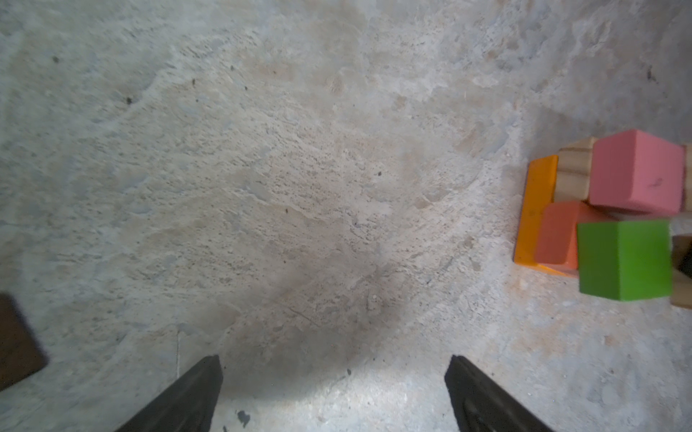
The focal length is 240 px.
Which way should the end effector shift to line up with the tan block located at <573, 155>, left or right?
right

State whether the green block located at <621, 251> appears left or right of the gripper.
right

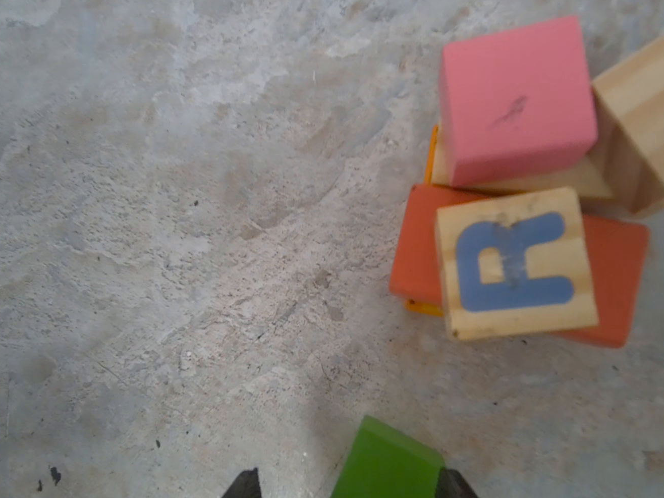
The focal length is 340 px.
Which way should the end effector shift to line up with the pink block located at <513, 77>, left or right?
right

State whether the lettered block located at <513, 263> appears left or right of the gripper.
right

